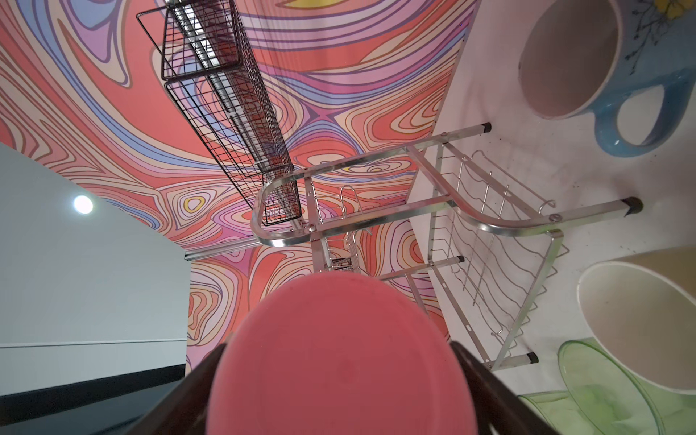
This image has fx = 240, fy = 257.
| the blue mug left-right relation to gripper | right |
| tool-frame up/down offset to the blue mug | up by 0.114m |
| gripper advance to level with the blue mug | 0.187m |
